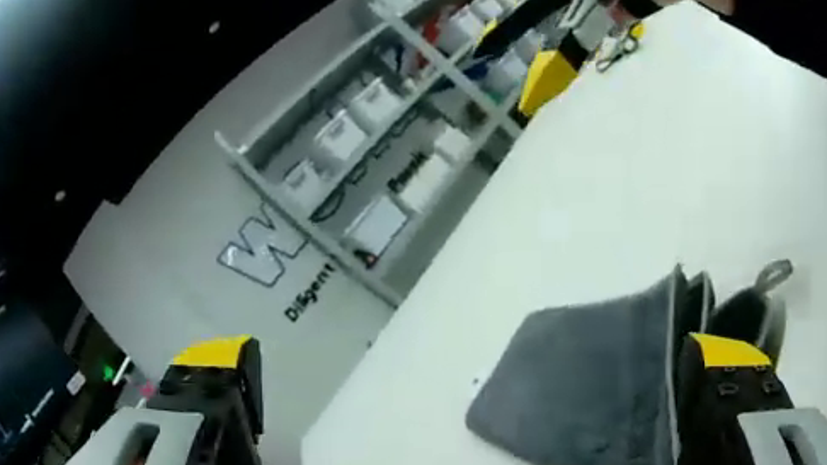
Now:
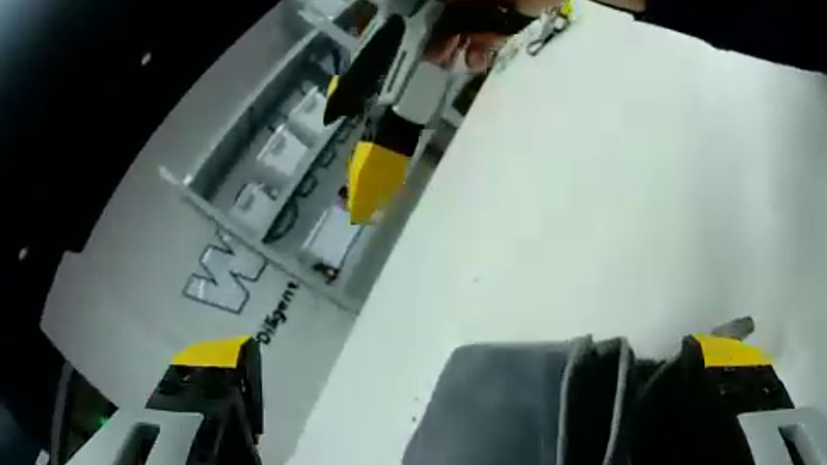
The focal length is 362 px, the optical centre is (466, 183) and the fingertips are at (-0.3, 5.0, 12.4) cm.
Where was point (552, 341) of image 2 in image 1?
[635, 292]
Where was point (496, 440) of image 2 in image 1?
[575, 385]
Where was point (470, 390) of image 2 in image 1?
[547, 346]
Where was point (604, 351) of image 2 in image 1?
[693, 286]
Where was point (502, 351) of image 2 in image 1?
[583, 310]
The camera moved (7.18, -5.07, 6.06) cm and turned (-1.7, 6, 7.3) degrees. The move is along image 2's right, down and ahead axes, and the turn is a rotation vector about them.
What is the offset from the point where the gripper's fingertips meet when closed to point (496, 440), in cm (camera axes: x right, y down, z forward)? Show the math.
Same point in image 1: (575, 385)
Lens distortion: too large to triangulate
Depth by eye ≈ 25.6 cm
Right of the camera ≈ 2.6 cm
Down from the camera ≈ 22.3 cm
Offset = (right, down, depth) − fingertips = (2.6, 22.3, 25.6) − (-0.3, 5.0, 12.4) = (2.9, 17.3, 13.2) cm
If I closed now, would that point be between the fingertips? no
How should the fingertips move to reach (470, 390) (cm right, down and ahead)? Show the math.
Same point in image 1: (547, 346)
Lens distortion: too large to triangulate
Depth by eye ≈ 33.3 cm
Right of the camera ≈ 0.4 cm
Down from the camera ≈ 21.6 cm
Offset = (right, down, depth) − fingertips = (0.4, 21.6, 33.3) − (-0.3, 5.0, 12.4) = (0.7, 16.6, 20.9) cm
If I closed now, would that point be between the fingertips? no
